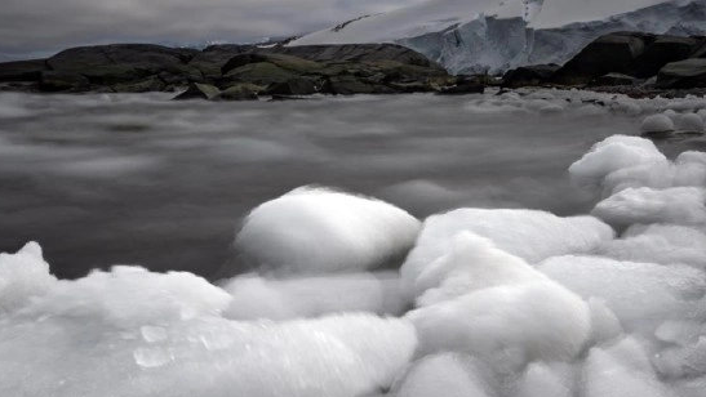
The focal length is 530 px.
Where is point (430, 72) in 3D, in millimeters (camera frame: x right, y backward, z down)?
(3893, -26562, -6362)

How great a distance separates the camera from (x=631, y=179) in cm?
245

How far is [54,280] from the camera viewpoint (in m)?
1.32

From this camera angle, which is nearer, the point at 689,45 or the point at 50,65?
the point at 689,45

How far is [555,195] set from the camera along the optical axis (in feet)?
8.37

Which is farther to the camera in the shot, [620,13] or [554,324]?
[620,13]

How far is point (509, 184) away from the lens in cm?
288

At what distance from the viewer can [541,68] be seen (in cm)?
1715

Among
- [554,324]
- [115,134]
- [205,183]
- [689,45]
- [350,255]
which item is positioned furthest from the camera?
[689,45]

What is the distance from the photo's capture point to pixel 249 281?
1414mm

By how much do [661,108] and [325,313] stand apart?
623cm

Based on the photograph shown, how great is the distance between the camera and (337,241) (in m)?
1.54

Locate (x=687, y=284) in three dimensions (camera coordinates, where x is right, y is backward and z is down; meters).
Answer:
(0.82, -1.32, 0.21)

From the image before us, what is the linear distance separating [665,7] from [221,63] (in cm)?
2638

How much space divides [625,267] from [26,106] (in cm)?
1264

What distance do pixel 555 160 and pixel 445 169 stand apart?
30.1 inches

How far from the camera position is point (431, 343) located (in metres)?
1.10

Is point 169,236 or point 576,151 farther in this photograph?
point 576,151

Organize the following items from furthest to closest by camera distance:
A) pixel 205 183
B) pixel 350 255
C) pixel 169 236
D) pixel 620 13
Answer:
pixel 620 13
pixel 205 183
pixel 169 236
pixel 350 255

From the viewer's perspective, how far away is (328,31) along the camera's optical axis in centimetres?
5472

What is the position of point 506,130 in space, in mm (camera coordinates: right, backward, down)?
(1555, -5369, -689)

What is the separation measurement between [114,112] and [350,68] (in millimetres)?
16549

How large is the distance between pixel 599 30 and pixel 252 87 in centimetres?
1663
